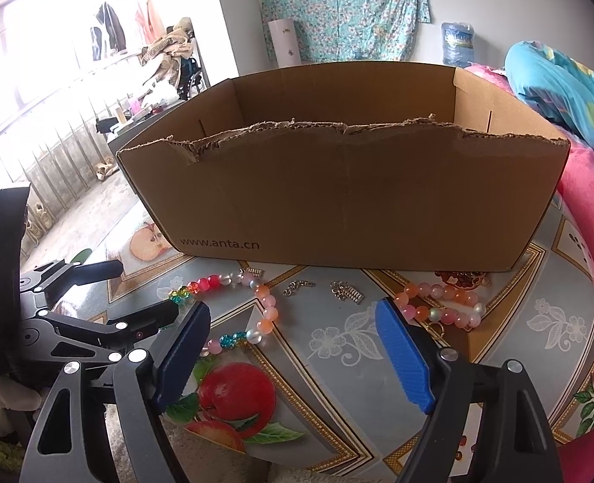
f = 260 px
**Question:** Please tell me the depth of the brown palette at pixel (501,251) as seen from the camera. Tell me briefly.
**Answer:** This image doesn't seem to have a brown palette in it.

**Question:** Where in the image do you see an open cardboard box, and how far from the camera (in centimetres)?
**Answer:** (347,205), 13.6 centimetres

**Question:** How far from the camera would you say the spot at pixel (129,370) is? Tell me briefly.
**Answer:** 6.0 centimetres or so.

